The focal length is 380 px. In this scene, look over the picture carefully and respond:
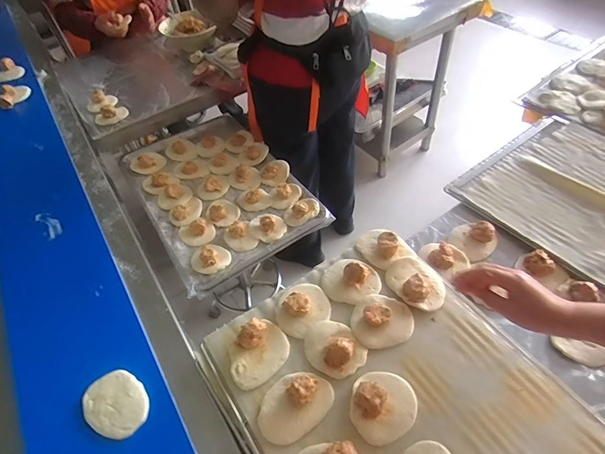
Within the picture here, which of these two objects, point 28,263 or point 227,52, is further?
point 227,52

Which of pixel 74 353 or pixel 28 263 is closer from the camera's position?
pixel 74 353

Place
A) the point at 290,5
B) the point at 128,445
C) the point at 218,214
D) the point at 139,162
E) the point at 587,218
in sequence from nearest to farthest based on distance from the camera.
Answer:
the point at 128,445, the point at 587,218, the point at 290,5, the point at 218,214, the point at 139,162

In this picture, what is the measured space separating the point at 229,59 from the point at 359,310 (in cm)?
102.3

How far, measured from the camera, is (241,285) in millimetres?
1519

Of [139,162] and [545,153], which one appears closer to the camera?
[545,153]

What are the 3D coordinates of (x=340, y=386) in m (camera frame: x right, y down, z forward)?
(0.056, 0.232, 0.556)

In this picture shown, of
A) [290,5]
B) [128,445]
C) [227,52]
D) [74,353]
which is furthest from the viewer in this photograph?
[227,52]

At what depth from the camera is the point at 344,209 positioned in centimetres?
169.7

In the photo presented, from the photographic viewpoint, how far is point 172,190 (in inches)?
41.87

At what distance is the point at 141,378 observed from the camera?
591 mm

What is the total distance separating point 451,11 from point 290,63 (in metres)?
0.891

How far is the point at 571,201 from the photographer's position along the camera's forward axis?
78.1 centimetres

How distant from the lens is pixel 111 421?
0.554 metres

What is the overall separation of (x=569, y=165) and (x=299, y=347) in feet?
2.374

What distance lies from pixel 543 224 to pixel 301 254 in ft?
3.462

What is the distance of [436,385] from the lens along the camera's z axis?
1.796 feet

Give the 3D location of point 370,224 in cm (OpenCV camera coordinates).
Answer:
(35.5, -1.2, 198.5)

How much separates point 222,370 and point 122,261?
0.329 meters

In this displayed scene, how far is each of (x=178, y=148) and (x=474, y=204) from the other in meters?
0.877

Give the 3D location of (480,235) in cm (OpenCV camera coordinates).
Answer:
(35.0, 1.6, 75.0)

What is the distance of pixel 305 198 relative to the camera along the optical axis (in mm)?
1063

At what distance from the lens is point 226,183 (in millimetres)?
1109
